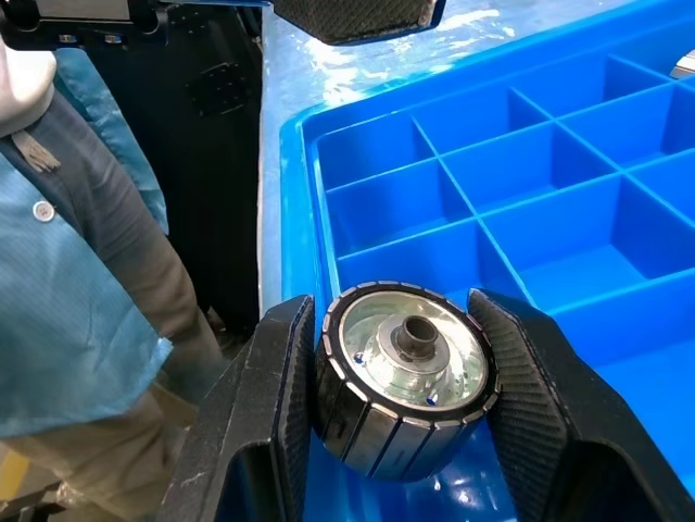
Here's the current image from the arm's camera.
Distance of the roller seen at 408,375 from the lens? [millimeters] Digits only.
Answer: 75
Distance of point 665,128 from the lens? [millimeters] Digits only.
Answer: 192
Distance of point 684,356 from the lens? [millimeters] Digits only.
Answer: 134
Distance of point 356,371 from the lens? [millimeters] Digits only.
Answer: 75
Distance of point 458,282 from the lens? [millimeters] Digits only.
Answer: 168
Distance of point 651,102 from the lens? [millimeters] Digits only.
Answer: 185
